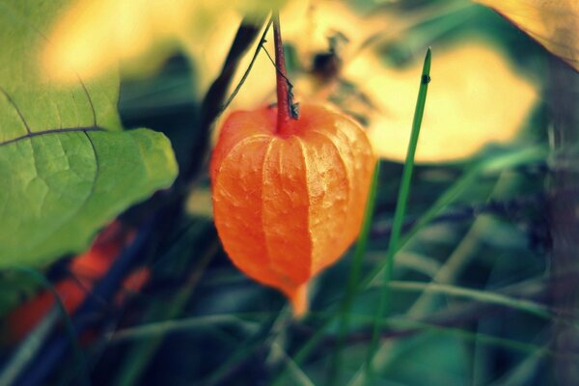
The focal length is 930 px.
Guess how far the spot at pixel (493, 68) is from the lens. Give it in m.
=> 0.38m
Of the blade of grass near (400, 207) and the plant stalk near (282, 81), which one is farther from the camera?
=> the blade of grass
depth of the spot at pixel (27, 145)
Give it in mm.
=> 215mm
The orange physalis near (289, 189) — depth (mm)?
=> 221mm
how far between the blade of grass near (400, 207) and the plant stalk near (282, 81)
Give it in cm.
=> 6cm
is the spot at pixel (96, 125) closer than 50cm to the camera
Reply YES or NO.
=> YES
